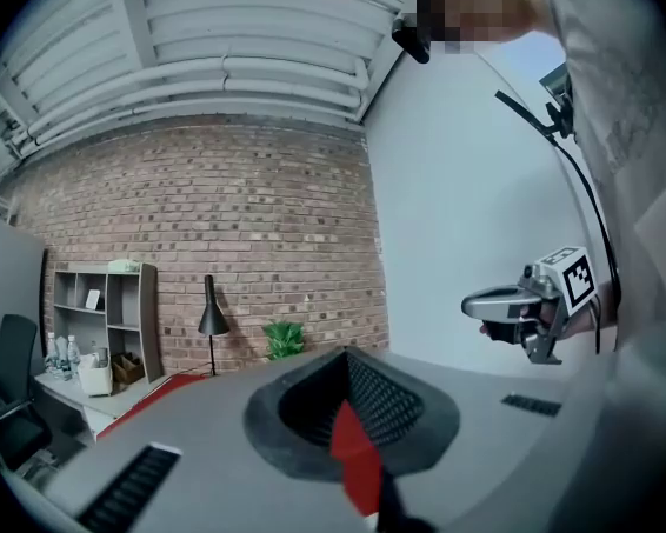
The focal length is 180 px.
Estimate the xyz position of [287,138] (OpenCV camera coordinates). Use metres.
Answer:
(-0.353, -0.968, 1.150)

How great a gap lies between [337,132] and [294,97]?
1.482ft

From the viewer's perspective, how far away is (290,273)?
1.018 metres

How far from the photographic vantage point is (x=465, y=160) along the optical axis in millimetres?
598

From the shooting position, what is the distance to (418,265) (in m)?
0.919

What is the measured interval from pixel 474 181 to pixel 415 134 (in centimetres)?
52.4

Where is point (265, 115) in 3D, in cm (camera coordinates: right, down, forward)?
(-56.3, -121.2, 112.8)

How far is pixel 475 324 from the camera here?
0.598 meters

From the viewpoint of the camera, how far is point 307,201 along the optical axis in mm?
1116

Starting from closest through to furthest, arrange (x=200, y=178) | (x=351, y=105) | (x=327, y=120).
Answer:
(x=200, y=178) → (x=351, y=105) → (x=327, y=120)

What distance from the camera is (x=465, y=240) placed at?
2.124ft

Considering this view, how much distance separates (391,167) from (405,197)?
0.921 ft

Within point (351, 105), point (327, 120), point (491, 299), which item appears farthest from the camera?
point (327, 120)

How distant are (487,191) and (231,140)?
1.562 metres

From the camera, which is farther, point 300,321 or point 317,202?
point 317,202

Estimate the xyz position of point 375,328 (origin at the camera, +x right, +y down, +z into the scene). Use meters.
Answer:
(0.279, 0.412, 1.120)

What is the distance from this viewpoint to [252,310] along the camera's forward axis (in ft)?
3.047

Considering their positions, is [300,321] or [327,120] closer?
[300,321]

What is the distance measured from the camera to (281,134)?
1.141m

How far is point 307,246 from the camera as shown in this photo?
3.518 ft

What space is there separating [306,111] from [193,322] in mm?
1764

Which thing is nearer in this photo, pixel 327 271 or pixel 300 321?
pixel 300 321

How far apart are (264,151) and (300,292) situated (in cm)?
101.1
